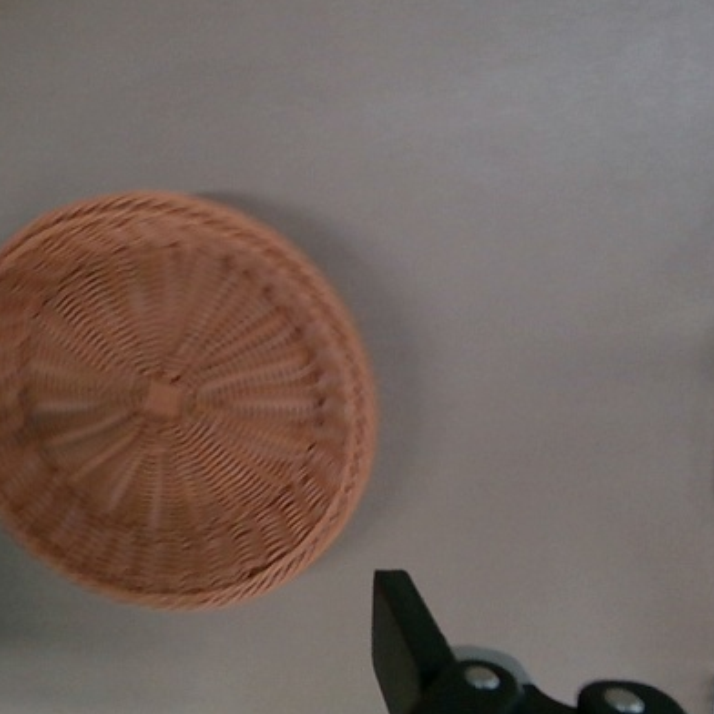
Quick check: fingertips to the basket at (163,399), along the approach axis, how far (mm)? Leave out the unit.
344
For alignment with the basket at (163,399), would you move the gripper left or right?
left
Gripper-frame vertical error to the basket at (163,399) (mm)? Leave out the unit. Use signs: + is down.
45
